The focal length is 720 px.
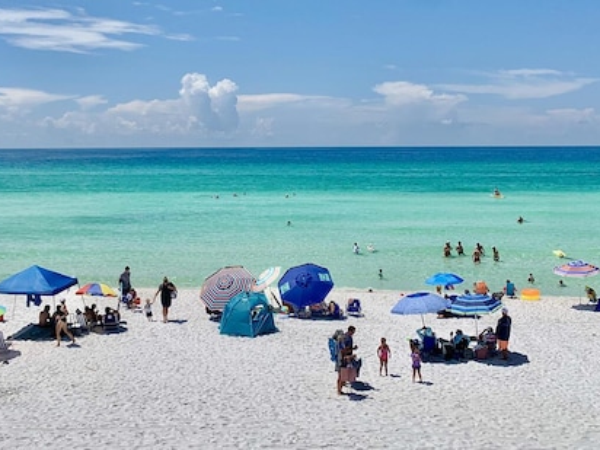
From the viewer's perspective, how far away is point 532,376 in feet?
51.7

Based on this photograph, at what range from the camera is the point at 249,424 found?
42.0 ft

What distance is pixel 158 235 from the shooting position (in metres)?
41.0

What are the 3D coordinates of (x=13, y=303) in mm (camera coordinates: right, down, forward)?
(-9176, 2524, 22464)

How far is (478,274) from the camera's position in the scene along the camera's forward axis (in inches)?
1174

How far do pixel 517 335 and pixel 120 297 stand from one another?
38.4ft

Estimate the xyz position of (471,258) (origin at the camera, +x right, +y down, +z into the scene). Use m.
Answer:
(7.83, 1.54, 33.35)

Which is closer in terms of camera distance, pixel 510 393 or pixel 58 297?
pixel 510 393

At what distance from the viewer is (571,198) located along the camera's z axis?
66.0 meters

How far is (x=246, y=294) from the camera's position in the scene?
19480 millimetres

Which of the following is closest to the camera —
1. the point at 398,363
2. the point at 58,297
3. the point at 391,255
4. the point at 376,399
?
the point at 376,399

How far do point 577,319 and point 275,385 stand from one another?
10588 mm

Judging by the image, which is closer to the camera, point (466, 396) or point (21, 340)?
point (466, 396)

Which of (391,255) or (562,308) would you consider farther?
(391,255)

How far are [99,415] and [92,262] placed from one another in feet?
65.8

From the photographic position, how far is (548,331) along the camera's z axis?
19728 mm

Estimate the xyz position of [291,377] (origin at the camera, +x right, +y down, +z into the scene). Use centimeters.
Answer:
(-18, 329, 1542)

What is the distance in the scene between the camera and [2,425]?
1245 cm

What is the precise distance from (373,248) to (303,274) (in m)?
15.4

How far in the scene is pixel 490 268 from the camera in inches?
1222

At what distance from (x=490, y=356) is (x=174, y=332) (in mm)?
8202

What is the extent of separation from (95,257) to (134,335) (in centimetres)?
1577

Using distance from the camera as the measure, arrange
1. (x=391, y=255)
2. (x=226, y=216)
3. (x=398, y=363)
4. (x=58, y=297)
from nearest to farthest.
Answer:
(x=398, y=363) < (x=58, y=297) < (x=391, y=255) < (x=226, y=216)
